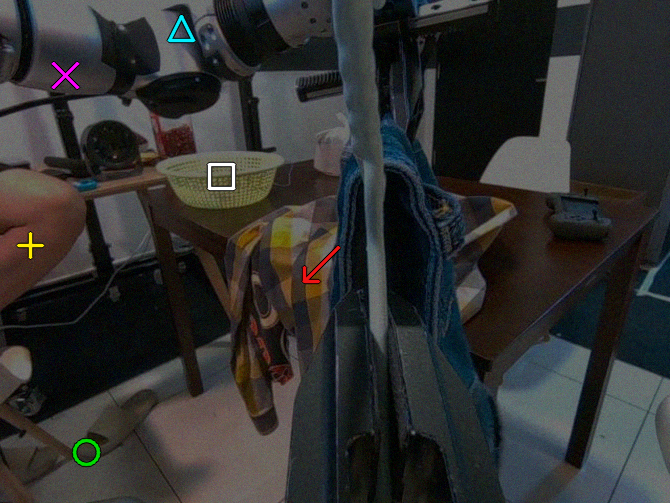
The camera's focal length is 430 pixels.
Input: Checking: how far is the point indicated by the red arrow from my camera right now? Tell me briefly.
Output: Roughly 60.2 centimeters from the viewpoint.
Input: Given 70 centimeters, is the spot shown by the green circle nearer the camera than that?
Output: No
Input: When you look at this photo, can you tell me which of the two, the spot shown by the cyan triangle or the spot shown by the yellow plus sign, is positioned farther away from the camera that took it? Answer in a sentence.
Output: It would be the spot shown by the yellow plus sign.
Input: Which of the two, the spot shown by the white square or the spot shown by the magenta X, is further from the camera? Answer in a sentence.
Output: That would be the spot shown by the white square.
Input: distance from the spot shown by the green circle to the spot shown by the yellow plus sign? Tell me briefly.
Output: Best guess: 70.8 centimeters.
